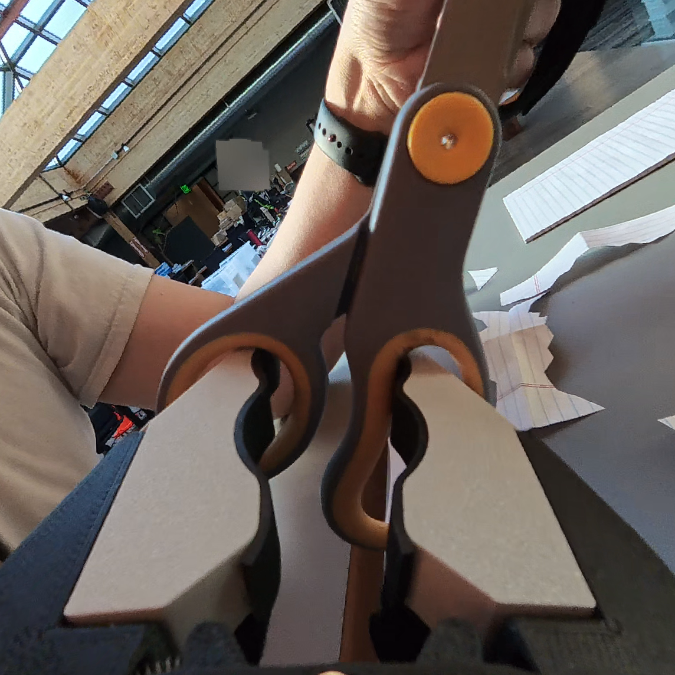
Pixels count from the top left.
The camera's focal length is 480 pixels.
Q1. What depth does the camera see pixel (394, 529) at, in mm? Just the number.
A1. 72

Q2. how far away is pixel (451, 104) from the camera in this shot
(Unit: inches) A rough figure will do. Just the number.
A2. 4

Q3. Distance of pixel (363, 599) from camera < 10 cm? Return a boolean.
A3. false

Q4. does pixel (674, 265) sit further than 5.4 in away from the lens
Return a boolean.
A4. true

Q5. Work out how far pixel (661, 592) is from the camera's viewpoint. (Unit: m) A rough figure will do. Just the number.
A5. 0.06

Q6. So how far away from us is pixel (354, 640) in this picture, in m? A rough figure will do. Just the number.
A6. 0.19

